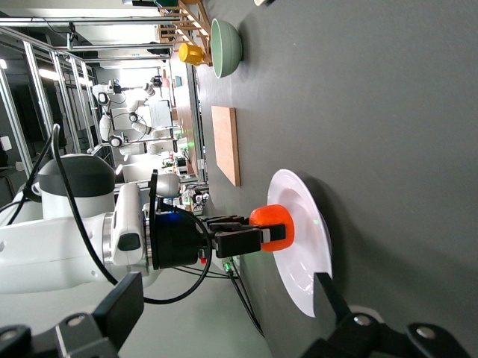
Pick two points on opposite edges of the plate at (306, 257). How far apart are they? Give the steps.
Physical size ≈ 20.7 cm
Edges: (293, 172), (310, 316)
Size in the image = √((310 − 293)² + (316 − 172)²) = 145 px
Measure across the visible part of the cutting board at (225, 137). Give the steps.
Physical size ≈ 23.5 cm
Edges: (223, 106), (228, 179)
Size in the image = √((228 − 223)² + (179 − 106)²) = 73 px
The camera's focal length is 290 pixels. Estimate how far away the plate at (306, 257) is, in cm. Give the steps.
Depth = focal length × physical size ÷ size in the image = 290 × 20.7 ÷ 145 = 41.4 cm
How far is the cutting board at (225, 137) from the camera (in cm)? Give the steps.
Depth = focal length × physical size ÷ size in the image = 290 × 23.5 ÷ 73 = 93.4 cm
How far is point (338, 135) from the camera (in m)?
0.344
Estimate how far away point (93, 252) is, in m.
0.307
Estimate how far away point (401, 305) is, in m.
0.277
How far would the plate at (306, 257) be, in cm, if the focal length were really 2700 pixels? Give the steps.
Depth = focal length × physical size ÷ size in the image = 2700 × 20.7 ÷ 145 = 385.4 cm
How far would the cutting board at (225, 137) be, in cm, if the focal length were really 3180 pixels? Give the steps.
Depth = focal length × physical size ÷ size in the image = 3180 × 23.5 ÷ 73 = 1023.7 cm
